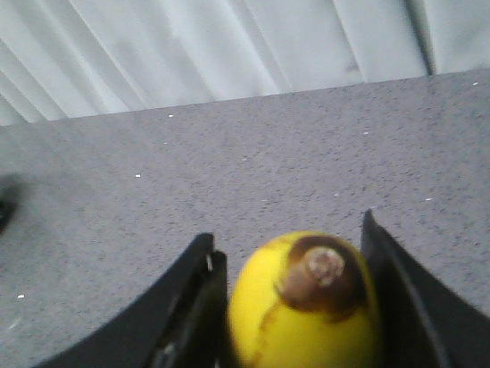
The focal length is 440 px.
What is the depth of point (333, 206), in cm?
45.6
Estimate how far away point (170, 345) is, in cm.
7.1
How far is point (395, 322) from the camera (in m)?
0.09
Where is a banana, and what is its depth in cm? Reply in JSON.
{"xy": [304, 310], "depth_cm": 7.8}
